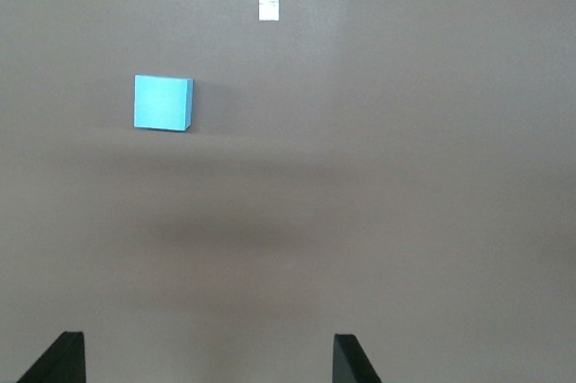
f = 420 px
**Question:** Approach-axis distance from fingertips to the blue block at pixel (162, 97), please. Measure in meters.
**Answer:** 0.343 m.

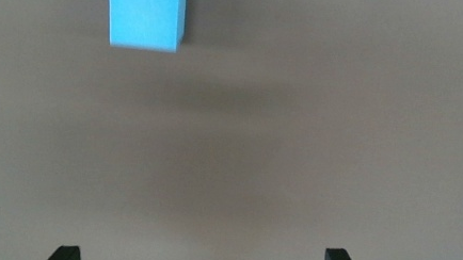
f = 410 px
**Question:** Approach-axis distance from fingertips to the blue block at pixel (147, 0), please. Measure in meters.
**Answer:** 0.209 m.

